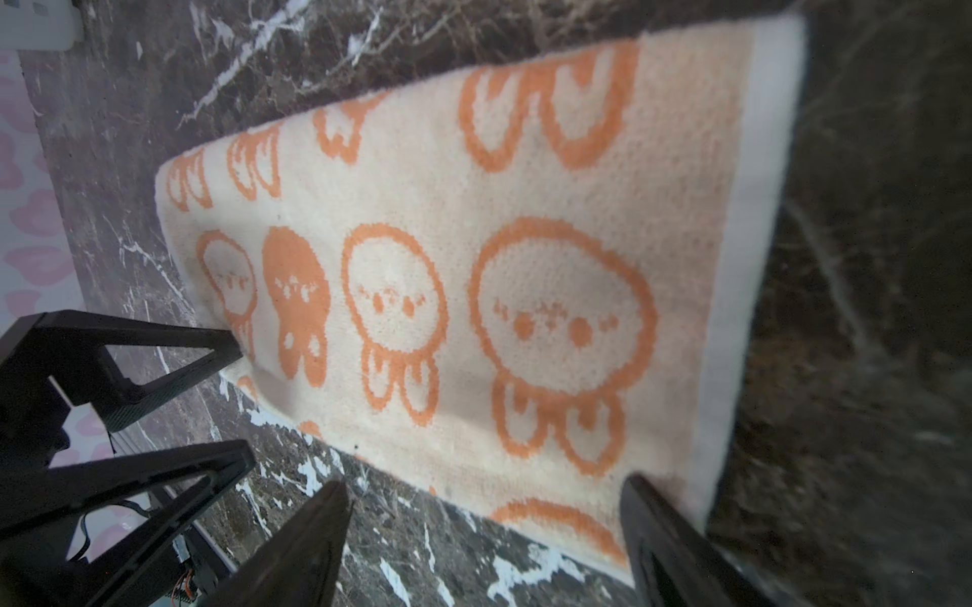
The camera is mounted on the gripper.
Q: How long is a straight line from the fingertips to the towel located at [474, 251]?
A: 6.6 centimetres
